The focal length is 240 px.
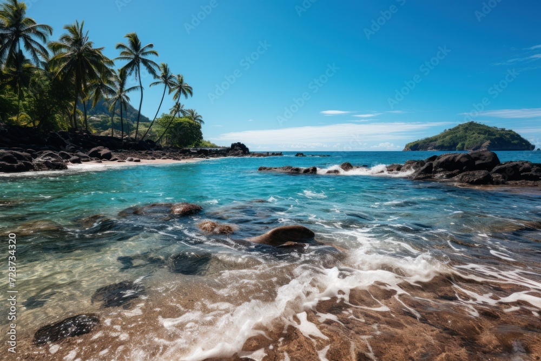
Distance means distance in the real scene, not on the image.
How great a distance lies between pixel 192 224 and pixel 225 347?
15.1ft

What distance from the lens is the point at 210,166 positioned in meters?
31.7

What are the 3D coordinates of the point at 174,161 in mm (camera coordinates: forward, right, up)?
(34781, -13871, 2735)

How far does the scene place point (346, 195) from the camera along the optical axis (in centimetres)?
1186

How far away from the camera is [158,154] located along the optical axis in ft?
124

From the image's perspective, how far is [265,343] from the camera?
2318 millimetres

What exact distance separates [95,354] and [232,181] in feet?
49.6

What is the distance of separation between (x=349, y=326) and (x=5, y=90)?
45.1 meters

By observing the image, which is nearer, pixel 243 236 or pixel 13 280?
pixel 13 280

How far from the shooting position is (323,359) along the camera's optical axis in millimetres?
2145

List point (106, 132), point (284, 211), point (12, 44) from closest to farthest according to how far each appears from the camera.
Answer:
1. point (284, 211)
2. point (12, 44)
3. point (106, 132)

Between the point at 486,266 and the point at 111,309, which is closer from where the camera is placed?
the point at 111,309

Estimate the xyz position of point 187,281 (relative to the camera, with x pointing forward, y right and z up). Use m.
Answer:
(3.48, -1.19, -1.46)

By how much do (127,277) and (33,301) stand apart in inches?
39.2

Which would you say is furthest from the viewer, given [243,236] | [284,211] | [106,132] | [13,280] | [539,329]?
[106,132]

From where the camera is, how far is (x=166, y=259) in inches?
167

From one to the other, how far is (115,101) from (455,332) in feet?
186

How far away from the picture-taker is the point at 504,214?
24.9 feet

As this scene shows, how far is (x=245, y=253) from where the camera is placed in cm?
459

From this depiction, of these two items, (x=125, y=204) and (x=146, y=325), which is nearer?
(x=146, y=325)

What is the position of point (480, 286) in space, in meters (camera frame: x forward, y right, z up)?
(3.41, 2.97, -1.49)

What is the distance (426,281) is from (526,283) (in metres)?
1.40

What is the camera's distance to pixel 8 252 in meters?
4.31
